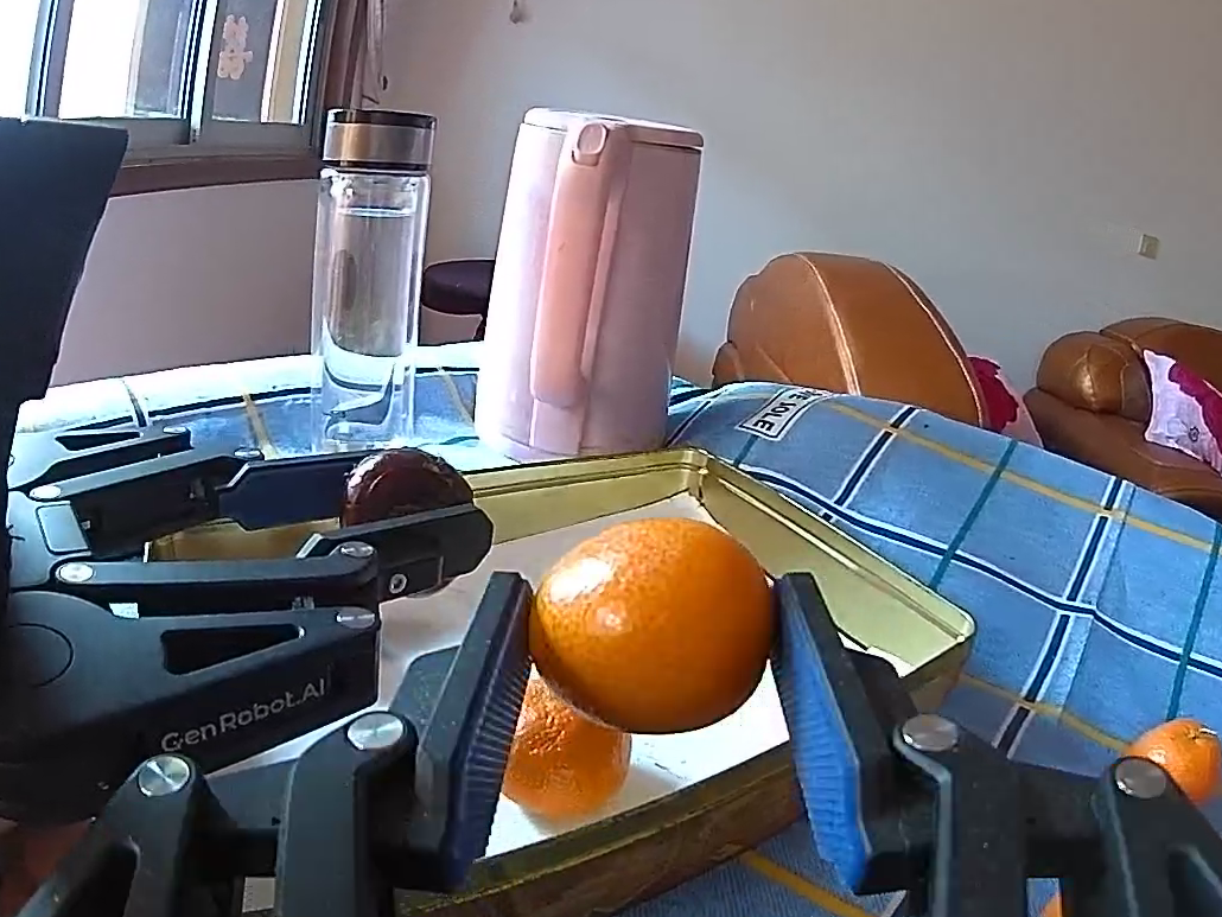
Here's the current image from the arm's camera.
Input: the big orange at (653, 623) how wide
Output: It measures about 37 mm.
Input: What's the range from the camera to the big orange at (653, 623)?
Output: I'd estimate 100 mm.
